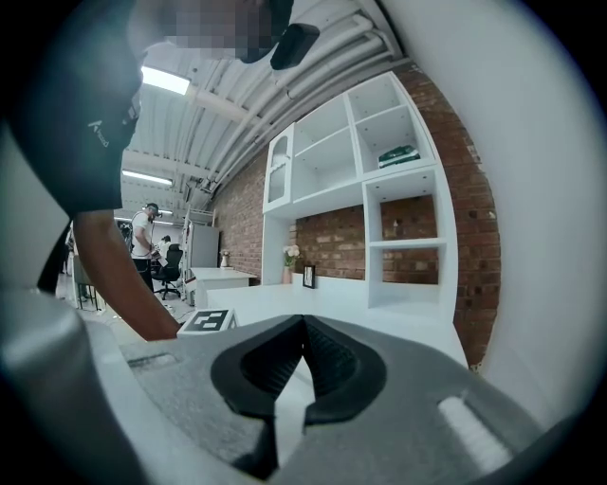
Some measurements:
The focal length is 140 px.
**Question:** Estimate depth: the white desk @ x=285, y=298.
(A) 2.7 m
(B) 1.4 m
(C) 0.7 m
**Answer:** C

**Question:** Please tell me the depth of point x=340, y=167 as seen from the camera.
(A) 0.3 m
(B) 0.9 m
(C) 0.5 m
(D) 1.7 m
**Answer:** B

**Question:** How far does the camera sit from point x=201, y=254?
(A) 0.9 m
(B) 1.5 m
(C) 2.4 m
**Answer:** C

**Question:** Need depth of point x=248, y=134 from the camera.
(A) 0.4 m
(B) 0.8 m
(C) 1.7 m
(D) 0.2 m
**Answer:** C

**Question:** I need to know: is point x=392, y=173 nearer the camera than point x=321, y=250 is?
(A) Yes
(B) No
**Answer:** A

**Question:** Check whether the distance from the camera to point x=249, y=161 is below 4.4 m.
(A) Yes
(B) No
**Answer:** A

